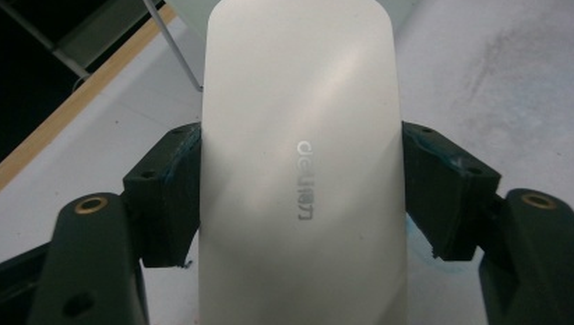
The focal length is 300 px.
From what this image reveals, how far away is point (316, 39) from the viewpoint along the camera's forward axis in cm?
10.1

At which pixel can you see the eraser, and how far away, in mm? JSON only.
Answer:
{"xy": [302, 169], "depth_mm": 95}

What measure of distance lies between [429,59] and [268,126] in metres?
0.186

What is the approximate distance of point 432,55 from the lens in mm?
230

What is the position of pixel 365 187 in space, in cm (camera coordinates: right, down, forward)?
(2.5, 0.8, 9.6)

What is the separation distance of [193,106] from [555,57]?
0.280 metres

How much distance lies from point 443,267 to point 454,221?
0.319ft

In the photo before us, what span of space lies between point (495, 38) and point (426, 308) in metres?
0.195

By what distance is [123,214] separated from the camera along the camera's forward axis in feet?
0.224

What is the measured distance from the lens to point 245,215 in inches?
3.72

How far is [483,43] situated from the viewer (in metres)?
0.220

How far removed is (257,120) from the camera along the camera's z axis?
0.098 metres

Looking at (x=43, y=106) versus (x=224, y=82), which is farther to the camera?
(x=43, y=106)

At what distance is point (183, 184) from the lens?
8.4 centimetres

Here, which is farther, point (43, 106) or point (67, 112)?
point (43, 106)

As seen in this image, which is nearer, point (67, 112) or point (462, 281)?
point (462, 281)

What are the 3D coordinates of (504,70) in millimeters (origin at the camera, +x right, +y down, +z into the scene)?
(146, -62, 204)

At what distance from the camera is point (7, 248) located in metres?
0.271
